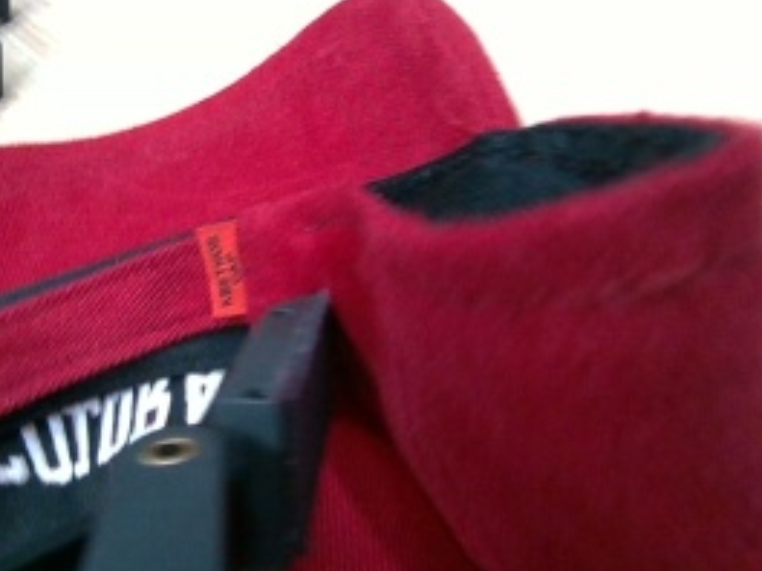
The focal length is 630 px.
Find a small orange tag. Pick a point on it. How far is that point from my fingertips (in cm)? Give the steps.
Where the fingertips would meet: pixel (446, 362), depth ≈ 11.2 cm
Small orange tag: pixel (223, 269), depth ≈ 13.2 cm
Ahead = object depth - fingertip depth = 13.2 - 11.2 = 2.0 cm
Right of the fingertips ≈ -4.5 cm
Down from the fingertips ≈ -1.8 cm
Total distance = sqrt(ahead^2 + right^2 + down^2) = sqrt(2.0^2 + (-4.5)^2 + (-1.8)^2) = 5.2 cm
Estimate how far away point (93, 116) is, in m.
0.220
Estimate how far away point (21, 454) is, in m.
0.124
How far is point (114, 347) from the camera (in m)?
0.126
